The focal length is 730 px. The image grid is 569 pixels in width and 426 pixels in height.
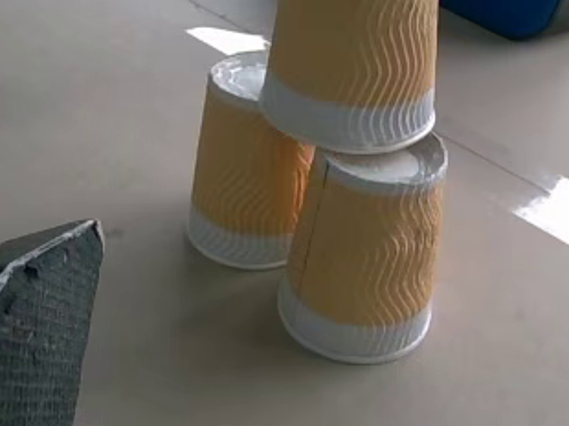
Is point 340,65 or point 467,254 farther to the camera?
point 467,254

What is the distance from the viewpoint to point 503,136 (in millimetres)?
448

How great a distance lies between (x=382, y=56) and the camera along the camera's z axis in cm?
24.7

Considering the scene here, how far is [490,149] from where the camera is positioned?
43.4cm

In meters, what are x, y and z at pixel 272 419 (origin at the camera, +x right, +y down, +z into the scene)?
(-0.004, 0.074, 0.267)

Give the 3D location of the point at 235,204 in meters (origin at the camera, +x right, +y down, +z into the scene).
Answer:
(-0.021, -0.004, 0.323)

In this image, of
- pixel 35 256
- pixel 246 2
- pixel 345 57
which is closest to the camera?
pixel 35 256

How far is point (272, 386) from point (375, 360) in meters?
0.043

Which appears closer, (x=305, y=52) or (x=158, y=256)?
(x=305, y=52)

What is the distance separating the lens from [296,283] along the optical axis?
0.983ft

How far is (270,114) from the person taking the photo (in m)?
0.269

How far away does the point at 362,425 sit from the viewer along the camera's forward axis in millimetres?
268

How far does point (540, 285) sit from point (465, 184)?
0.082 meters

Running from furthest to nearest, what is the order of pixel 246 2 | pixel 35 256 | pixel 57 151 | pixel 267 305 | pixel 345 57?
pixel 246 2 > pixel 57 151 > pixel 267 305 > pixel 345 57 > pixel 35 256

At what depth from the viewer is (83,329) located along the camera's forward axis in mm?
97

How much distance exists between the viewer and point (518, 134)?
453 millimetres

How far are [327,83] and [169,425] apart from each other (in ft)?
0.437

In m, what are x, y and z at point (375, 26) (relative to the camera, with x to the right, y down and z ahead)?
(0.031, -0.063, 0.241)

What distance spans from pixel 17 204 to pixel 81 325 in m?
0.277

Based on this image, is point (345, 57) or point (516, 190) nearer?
point (345, 57)

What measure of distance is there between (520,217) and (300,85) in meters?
0.180

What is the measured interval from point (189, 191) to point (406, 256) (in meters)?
0.133

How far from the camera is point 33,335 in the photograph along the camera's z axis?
8.1 centimetres
